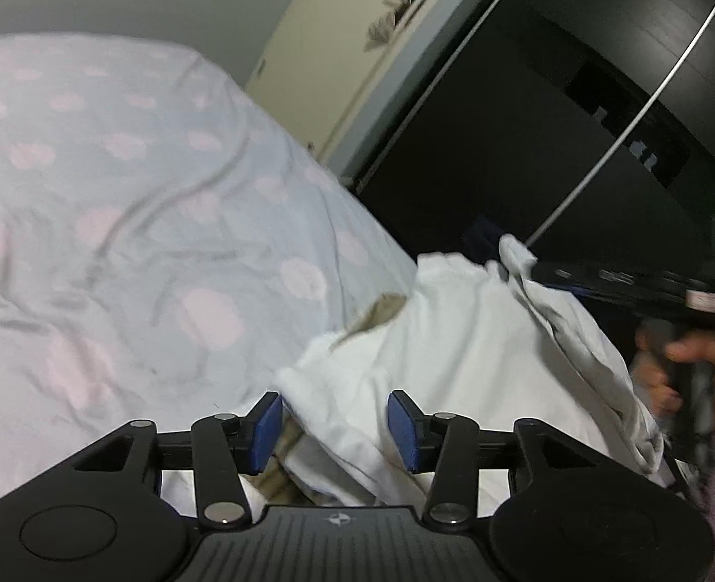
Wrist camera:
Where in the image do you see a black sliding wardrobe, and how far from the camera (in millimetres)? (569, 118), 1252 mm
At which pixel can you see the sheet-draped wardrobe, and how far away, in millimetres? No sheet-draped wardrobe visible
